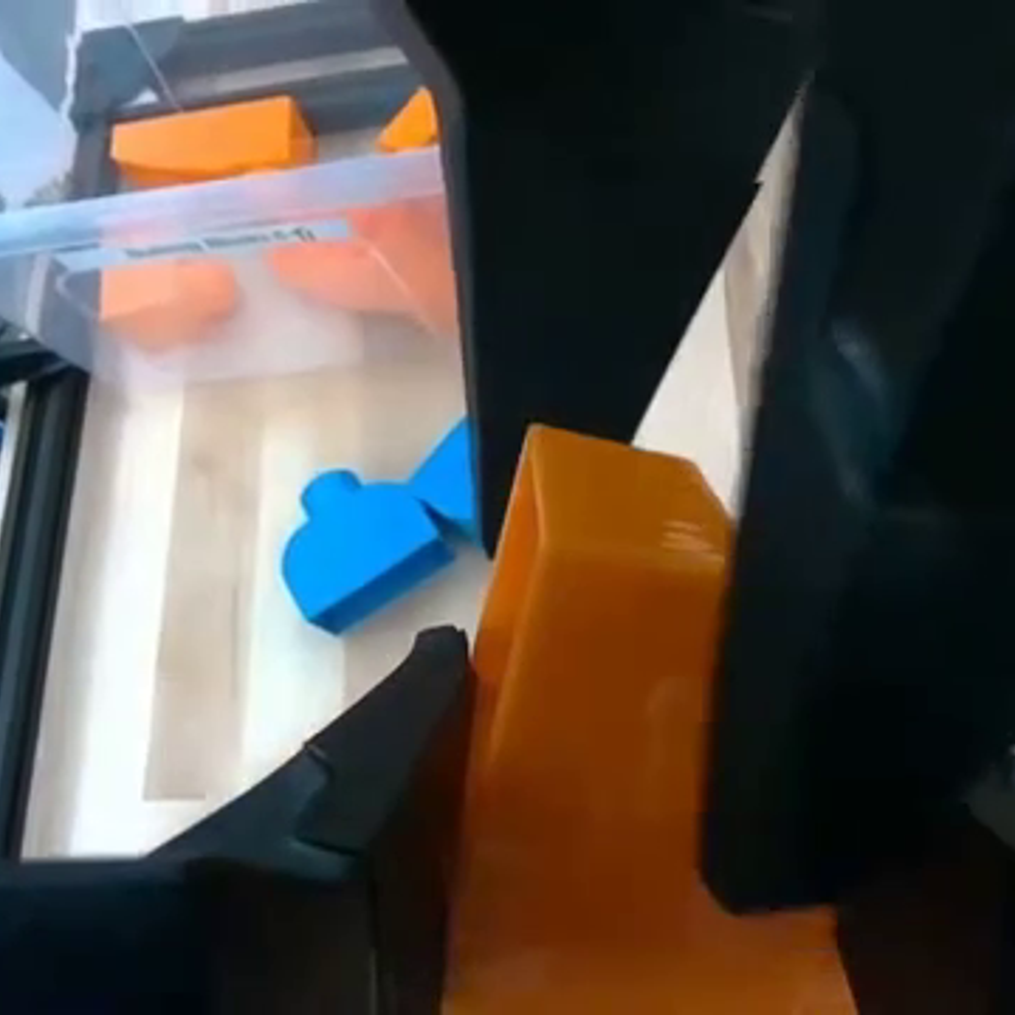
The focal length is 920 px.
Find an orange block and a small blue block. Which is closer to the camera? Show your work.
Orange block: at (221, 142), depth ~ 45.5 cm
Small blue block: at (365, 548), depth ~ 37.2 cm
Comparison: 37.2 < 45.5
Closer to the camera: small blue block
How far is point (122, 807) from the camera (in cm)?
38.3
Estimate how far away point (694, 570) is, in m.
0.074
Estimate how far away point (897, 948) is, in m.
0.078
